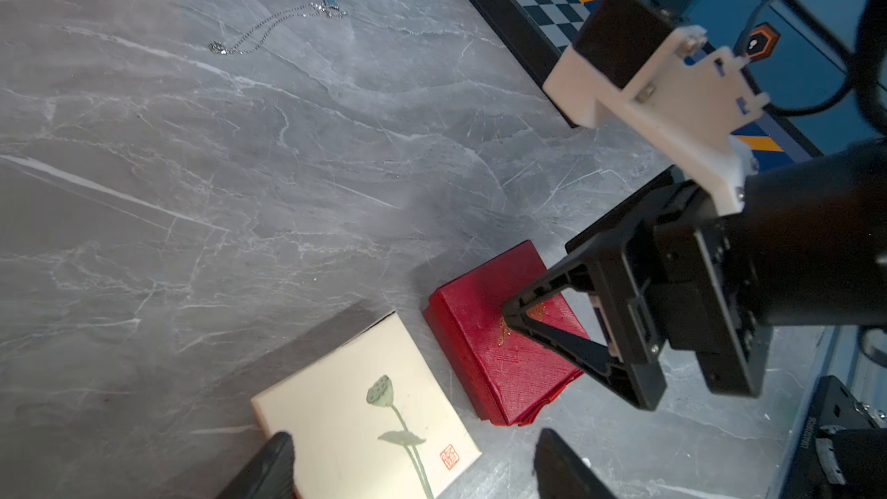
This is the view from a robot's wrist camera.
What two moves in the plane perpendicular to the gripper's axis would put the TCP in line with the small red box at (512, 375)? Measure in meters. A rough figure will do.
Right by 0.06 meters; down by 0.07 meters
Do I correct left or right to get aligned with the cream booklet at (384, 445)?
Left
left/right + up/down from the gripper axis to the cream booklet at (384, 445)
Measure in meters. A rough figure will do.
Left by 0.02 meters; down by 0.07 meters
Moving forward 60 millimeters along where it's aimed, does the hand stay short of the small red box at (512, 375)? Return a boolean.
True
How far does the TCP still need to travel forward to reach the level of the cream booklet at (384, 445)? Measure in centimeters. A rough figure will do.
5 centimeters
